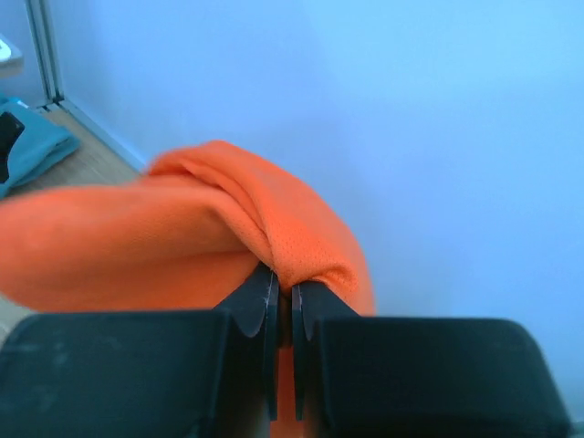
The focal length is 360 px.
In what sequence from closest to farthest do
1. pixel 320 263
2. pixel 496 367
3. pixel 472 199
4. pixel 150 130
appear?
1. pixel 496 367
2. pixel 320 263
3. pixel 472 199
4. pixel 150 130

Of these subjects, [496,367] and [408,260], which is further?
[408,260]

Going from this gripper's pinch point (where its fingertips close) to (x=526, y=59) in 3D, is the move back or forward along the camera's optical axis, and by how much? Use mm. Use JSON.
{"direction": "forward", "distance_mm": 191}

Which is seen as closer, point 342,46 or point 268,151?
point 342,46

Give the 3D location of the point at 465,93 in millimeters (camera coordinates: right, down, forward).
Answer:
(186, -135, 383)

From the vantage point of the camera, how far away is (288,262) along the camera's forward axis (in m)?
0.105

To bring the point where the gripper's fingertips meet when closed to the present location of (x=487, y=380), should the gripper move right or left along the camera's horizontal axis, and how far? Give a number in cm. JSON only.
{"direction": "right", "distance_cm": 2.0}

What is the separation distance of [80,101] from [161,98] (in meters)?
0.303

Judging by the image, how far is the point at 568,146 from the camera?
0.356m

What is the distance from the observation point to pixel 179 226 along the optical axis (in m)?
0.133

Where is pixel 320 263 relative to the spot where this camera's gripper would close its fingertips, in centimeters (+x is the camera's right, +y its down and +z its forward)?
(1.1, -0.4, -4.1)

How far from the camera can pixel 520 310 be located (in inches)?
18.91

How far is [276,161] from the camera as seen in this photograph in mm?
581

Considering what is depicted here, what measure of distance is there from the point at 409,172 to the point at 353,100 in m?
0.117

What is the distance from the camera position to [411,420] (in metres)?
0.029

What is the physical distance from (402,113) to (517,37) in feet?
0.436

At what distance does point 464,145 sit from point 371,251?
223mm

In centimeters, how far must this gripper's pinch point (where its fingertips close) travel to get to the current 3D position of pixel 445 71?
33.7

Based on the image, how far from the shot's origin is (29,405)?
0.030 metres

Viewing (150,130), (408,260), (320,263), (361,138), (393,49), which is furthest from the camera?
(150,130)

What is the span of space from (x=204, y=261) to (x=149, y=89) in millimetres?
624

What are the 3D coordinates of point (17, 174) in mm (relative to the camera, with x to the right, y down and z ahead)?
(-477, -76, 612)

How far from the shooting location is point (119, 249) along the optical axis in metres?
0.137

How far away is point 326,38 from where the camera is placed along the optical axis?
0.434 meters

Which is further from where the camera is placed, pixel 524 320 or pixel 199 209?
pixel 524 320

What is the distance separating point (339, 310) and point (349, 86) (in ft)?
1.362

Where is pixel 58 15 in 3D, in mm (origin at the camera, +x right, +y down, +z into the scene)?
(-461, -400, 695)
